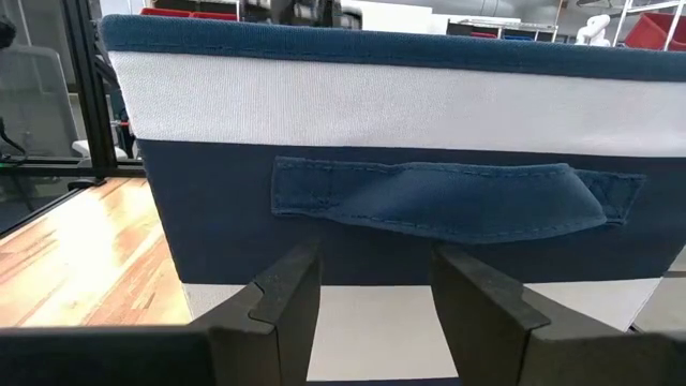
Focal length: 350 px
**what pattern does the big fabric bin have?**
wide navy and white stripes

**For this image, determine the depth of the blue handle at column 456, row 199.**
roughly 10.8 cm

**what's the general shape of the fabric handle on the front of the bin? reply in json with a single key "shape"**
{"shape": "long horizontal strip"}

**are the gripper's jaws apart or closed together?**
the jaws are apart, with a gap between them.

